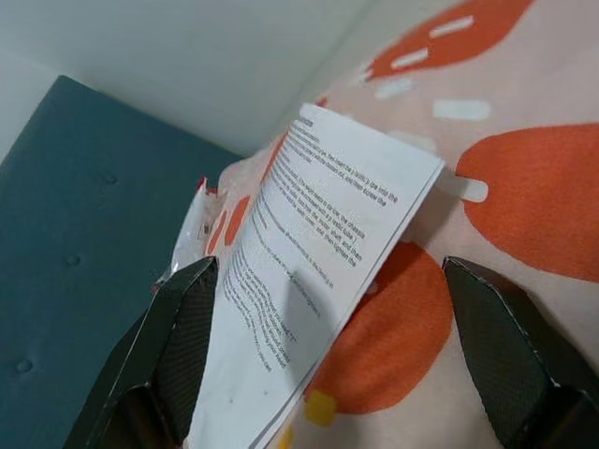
closest to cam between point (337, 305) and the paper seen at (317, 235)?
[A] the paper seen at (317, 235)
[B] point (337, 305)
Answer: B
closest to cam between point (241, 284) and point (291, 420)?
[A] point (291, 420)
[B] point (241, 284)
Answer: A
closest to cam between point (337, 342) and point (140, 108)?
[A] point (140, 108)
[B] point (337, 342)
Answer: B
closest to cam between point (139, 64) and point (343, 109)?
[A] point (343, 109)
[B] point (139, 64)
Answer: A
Distance between point (291, 420) and the paper seen at (317, 235) please
[A] 66 mm
[B] 34 mm
[C] 245 mm
[D] 127 mm
Answer: A
